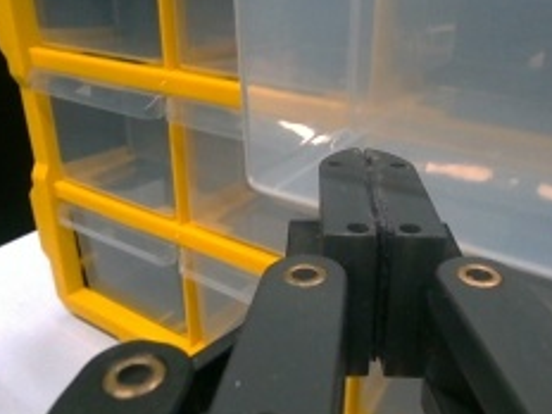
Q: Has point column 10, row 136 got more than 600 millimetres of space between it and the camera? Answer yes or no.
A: yes
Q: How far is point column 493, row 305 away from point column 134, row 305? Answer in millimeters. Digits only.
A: 364
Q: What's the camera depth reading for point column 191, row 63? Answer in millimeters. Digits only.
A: 278
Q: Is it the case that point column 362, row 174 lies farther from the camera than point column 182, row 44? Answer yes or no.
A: no
